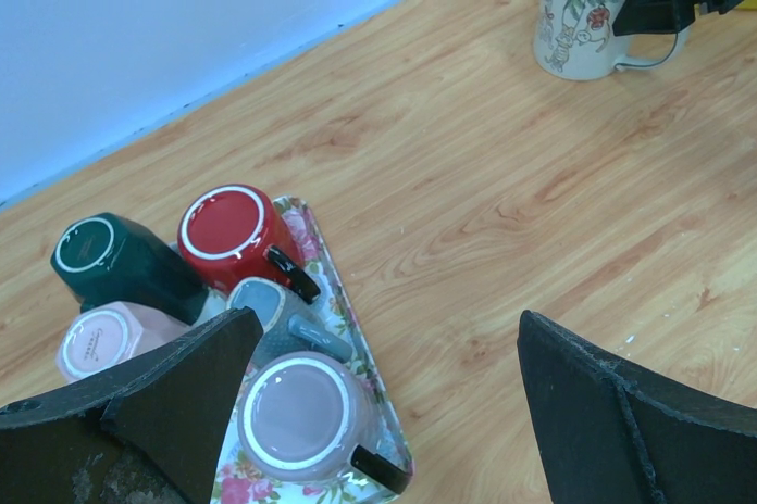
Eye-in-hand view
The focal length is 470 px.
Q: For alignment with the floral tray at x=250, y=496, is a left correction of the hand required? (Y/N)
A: Y
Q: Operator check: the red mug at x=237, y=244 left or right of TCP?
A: left
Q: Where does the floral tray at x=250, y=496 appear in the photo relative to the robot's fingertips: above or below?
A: below
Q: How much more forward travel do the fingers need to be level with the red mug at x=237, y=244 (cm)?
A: 16.1 cm
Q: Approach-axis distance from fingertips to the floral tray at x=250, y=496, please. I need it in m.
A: 0.007 m
